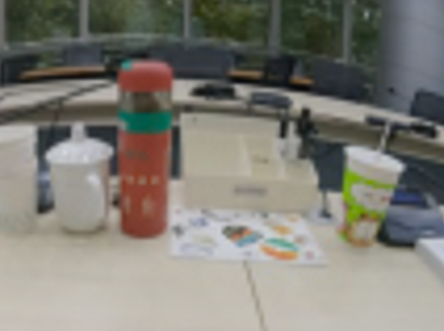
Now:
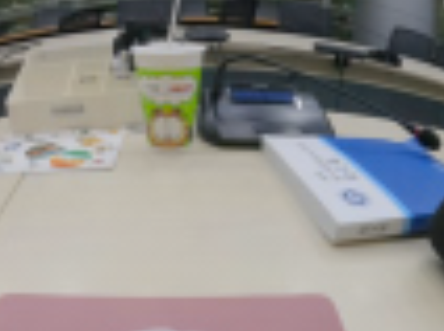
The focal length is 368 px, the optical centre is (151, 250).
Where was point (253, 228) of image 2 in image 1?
out of view
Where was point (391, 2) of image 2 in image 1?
[415, 64]
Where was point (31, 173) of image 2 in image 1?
[252, 263]
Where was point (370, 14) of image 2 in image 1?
[395, 76]
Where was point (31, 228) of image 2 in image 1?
[306, 329]
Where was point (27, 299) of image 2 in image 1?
out of view
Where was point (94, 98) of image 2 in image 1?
[276, 183]
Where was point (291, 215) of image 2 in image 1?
out of view
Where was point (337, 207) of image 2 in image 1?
out of view
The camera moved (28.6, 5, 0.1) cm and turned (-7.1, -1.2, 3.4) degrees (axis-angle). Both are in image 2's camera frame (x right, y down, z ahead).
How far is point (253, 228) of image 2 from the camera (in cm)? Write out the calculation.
In image 1: out of view, so can't triangulate
Depth by eye ≈ 33.1 cm
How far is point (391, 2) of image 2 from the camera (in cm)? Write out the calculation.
In image 1: (415, 64)
Lens distortion: too large to triangulate
Depth by eye ≈ 242.0 cm
